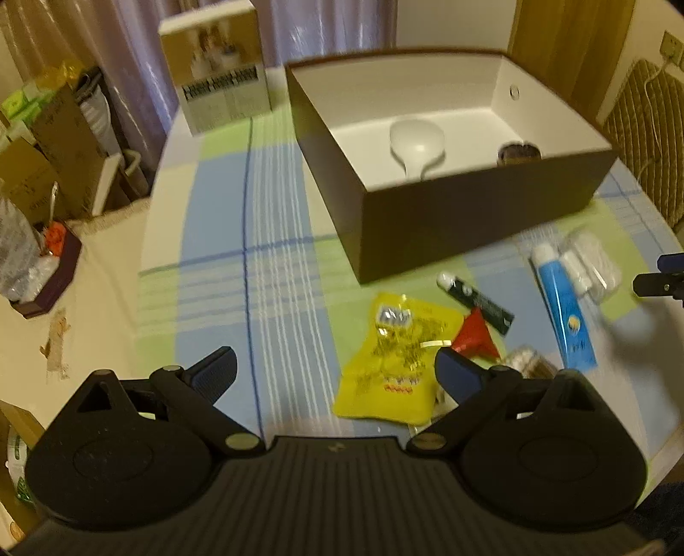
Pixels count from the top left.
(1) the white spoon near (417,143) further from lens than the blue tube near (562,310)
Return a boolean.
Solution: True
(2) How far from the camera would you say the point at (325,278) is? Round it.
Solution: 30 cm
(3) Is the brown box near (470,223) set back farther from the camera than the printed carton near (217,73)? Return a boolean.
Solution: False
